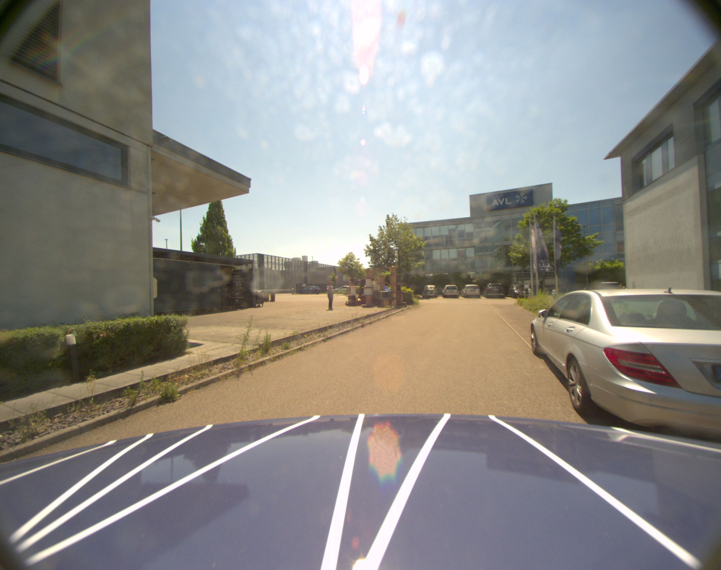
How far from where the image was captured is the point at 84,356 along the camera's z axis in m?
4.00

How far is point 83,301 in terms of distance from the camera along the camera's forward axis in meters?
4.84

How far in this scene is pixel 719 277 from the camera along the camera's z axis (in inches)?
352

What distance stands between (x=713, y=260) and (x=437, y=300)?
58.9 feet

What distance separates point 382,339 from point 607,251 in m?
37.8

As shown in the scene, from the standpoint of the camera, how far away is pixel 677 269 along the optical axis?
10652mm

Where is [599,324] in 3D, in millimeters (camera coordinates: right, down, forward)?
(2740, 417, 2920)

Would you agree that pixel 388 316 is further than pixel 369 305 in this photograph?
No

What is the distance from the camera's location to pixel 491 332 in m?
8.94

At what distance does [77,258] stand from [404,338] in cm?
794

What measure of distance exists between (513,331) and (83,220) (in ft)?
38.4

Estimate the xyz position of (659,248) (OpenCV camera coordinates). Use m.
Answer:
(13.75, -1.82, 11.70)

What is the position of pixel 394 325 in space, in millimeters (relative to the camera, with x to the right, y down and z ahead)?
(1433, 1665, 11304)

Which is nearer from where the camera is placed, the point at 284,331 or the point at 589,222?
the point at 284,331

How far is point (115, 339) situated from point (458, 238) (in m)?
39.2

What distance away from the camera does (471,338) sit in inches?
314

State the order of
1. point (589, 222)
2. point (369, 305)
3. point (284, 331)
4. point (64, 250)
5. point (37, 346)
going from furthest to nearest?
point (589, 222)
point (369, 305)
point (284, 331)
point (64, 250)
point (37, 346)

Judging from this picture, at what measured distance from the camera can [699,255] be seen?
31.1ft

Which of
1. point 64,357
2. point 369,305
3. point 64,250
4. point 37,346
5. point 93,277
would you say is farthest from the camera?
point 369,305

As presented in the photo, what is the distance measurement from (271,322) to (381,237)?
2190 centimetres

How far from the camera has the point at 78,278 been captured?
4.78 metres

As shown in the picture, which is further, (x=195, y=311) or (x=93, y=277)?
(x=195, y=311)

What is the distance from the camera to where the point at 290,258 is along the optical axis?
214ft
